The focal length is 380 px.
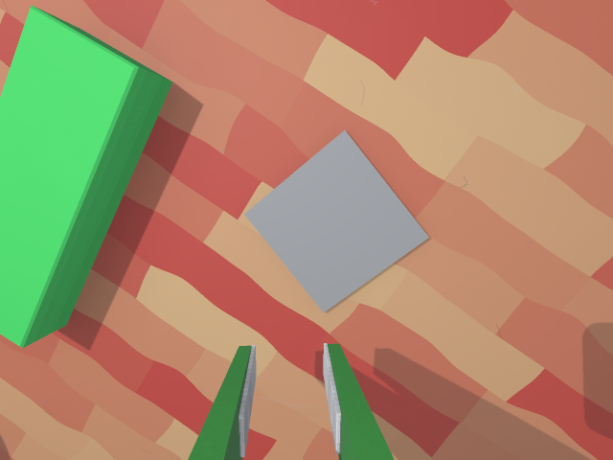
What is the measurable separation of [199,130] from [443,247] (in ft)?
0.37

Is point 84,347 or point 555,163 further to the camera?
point 84,347

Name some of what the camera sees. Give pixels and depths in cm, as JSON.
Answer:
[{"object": "tile", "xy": [335, 222], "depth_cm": 15.6}, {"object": "block", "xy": [64, 165], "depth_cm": 14.4}]

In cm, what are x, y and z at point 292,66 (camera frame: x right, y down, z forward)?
(-0.5, -6.5, 15.0)

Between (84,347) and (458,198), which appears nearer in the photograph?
(458,198)

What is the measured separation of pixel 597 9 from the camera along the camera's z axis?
0.13m

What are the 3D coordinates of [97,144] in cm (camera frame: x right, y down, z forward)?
(-7.7, -3.2, 14.0)

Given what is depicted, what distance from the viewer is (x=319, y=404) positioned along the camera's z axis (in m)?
0.17

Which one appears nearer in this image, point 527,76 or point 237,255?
point 527,76

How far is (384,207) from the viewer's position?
152mm

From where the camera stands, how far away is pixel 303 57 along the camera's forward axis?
0.15m

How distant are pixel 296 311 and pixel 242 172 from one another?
0.07 m

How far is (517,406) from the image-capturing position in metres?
0.16

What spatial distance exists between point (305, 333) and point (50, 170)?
12.1cm

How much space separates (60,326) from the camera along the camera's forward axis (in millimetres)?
181

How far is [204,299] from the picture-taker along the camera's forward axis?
0.568 ft

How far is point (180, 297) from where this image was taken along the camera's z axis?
0.573ft

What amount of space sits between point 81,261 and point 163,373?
0.212ft
